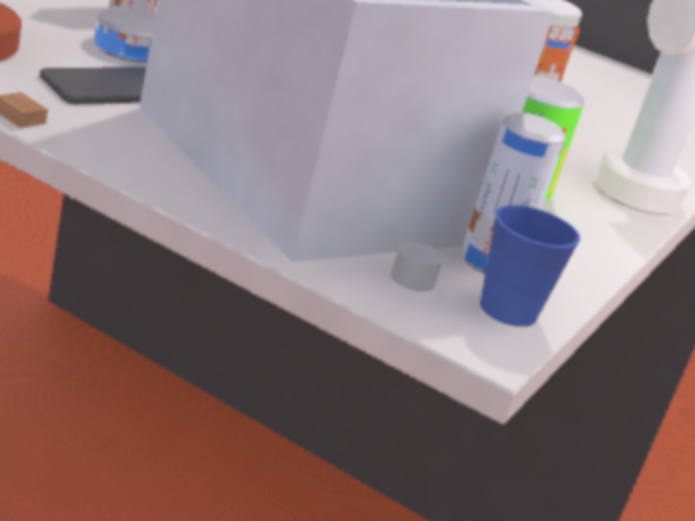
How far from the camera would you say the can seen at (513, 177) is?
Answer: 39.0 inches
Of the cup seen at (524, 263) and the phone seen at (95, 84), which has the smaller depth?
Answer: the cup
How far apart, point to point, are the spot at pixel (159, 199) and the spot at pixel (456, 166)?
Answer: 9.9 inches
